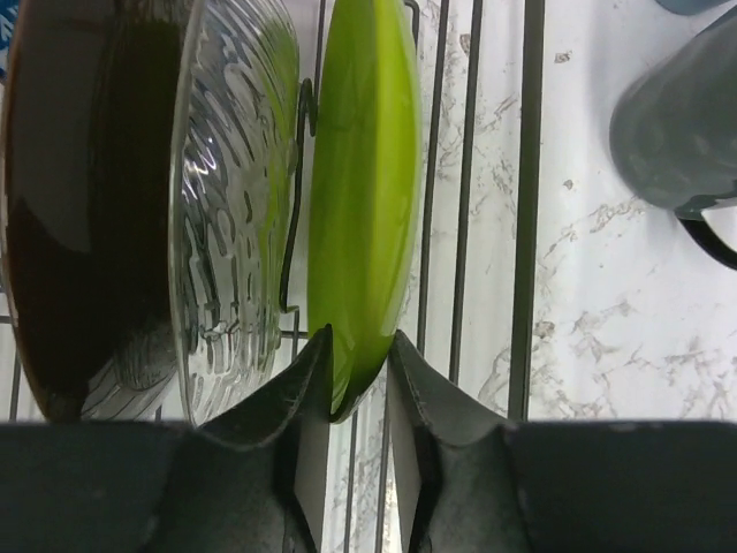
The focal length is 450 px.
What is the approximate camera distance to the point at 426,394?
0.299ft

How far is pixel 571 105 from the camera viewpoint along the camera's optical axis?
0.253m

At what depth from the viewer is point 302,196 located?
231mm

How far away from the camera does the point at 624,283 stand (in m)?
0.254

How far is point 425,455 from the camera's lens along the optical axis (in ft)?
0.226

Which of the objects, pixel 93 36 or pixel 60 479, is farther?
pixel 93 36

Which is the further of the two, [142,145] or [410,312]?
[410,312]

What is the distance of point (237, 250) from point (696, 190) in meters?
0.226

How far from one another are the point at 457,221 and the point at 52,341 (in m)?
0.198

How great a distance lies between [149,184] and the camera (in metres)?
0.087

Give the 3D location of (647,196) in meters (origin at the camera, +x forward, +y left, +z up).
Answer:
(0.247, -0.156, 0.045)

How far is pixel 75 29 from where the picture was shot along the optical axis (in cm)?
7.8

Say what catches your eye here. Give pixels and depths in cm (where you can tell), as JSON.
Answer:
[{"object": "dark red plate", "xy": [69, 207], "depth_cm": 7.9}, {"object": "clear glass plate", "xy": [230, 196]}, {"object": "lime-green dish", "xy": [363, 196]}]

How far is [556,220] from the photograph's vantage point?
25.0 centimetres

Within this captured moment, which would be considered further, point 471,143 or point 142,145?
point 471,143

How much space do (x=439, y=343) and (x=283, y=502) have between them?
183 millimetres

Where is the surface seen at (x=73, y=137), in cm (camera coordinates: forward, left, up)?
(7.8, 5.1, 2.4)
